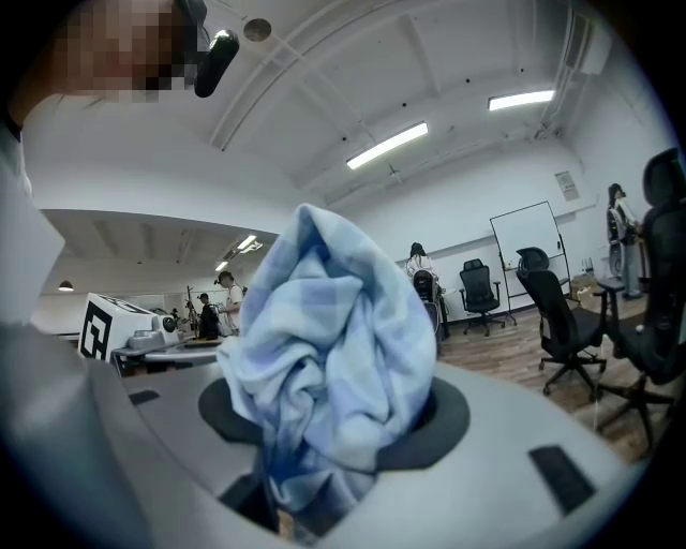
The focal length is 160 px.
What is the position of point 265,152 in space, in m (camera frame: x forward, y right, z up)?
(2.043, -1.103, 1.894)

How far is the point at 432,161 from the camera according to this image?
2277 millimetres

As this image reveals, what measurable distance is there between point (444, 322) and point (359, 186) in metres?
2.973

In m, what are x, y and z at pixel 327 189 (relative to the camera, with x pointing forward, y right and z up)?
(3.152, -0.189, 1.790)

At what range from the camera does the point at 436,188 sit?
2.601 metres

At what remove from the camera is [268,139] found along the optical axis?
1838 millimetres

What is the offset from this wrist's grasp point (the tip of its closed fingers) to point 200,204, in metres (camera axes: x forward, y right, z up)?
(1.282, -1.481, 0.830)

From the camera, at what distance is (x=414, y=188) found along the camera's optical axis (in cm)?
284.6

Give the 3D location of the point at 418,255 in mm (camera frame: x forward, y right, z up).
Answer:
(2035, 1104, 257)

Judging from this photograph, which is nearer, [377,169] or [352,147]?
[352,147]

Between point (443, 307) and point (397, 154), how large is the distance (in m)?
2.736

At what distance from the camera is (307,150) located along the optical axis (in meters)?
2.204

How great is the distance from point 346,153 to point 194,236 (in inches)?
173.04

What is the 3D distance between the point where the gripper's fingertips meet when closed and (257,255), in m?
5.289

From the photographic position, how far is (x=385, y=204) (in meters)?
3.210

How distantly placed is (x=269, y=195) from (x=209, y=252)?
13.634ft

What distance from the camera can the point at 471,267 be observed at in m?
2.290

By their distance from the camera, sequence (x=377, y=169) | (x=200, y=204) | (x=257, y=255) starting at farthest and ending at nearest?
(x=257, y=255)
(x=377, y=169)
(x=200, y=204)

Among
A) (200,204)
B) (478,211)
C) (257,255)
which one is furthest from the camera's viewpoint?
(257,255)

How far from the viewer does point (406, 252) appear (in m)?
3.041

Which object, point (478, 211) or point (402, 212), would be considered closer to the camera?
point (478, 211)

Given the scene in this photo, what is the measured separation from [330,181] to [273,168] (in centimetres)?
111.6

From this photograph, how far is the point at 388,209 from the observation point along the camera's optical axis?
3.180 m

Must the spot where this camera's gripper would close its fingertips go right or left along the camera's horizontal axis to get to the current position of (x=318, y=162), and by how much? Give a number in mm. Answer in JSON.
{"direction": "left", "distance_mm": 300}

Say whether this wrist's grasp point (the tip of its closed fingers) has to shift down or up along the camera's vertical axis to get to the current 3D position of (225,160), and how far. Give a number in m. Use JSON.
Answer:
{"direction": "up", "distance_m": 1.603}

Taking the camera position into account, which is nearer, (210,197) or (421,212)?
(210,197)

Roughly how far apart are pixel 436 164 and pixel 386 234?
1.753 m
